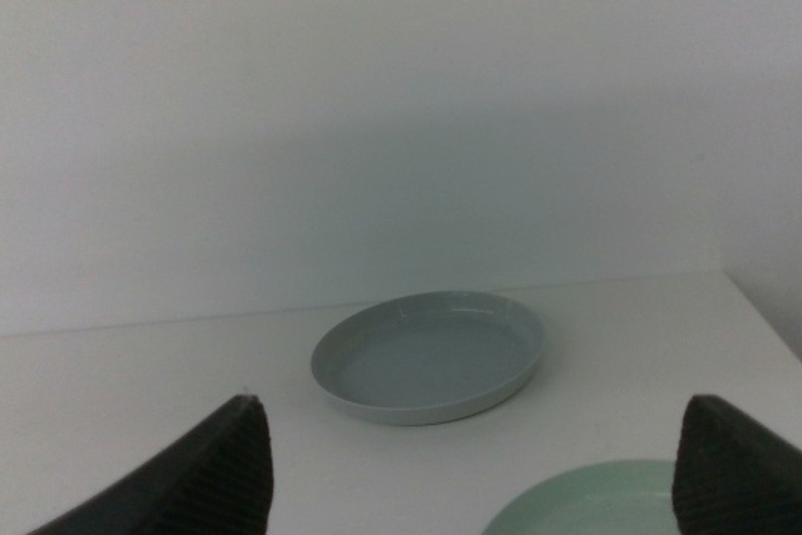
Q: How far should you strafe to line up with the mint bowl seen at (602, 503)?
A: right 8.5 cm
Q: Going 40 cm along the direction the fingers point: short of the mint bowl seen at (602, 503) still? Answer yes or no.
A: no
